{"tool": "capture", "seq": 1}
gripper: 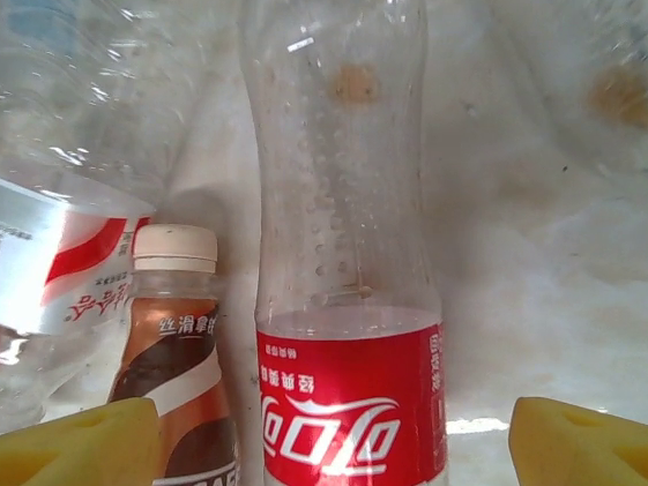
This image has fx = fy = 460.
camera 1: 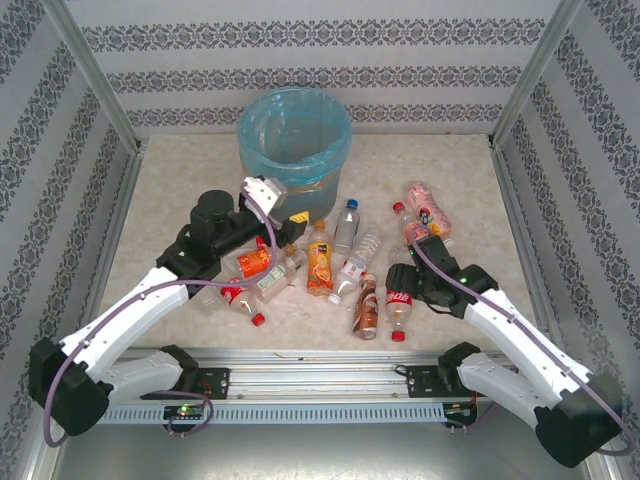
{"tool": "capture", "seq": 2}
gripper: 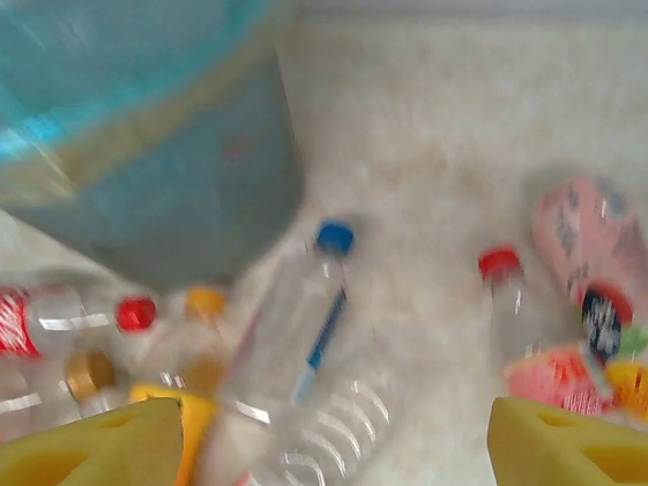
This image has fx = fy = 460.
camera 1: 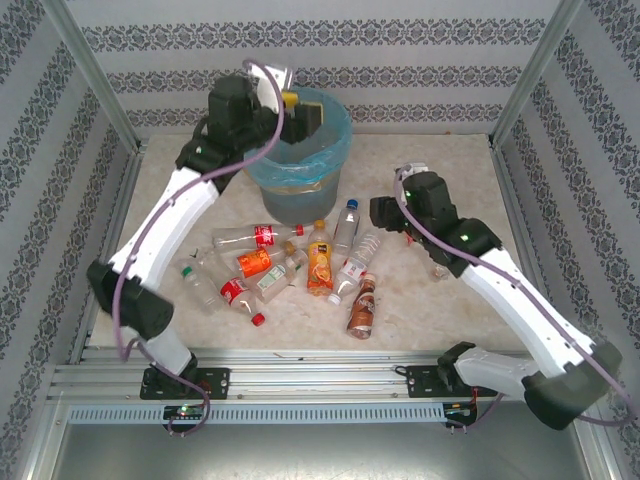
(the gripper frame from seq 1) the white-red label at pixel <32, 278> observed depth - 15 centimeters
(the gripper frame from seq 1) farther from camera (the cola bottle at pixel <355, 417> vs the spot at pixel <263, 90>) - the spot at pixel <263, 90>
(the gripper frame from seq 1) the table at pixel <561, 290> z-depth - 17 centimeters
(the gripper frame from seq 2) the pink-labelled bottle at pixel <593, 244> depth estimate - 31 centimeters
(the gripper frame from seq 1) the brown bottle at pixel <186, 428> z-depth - 16 centimeters
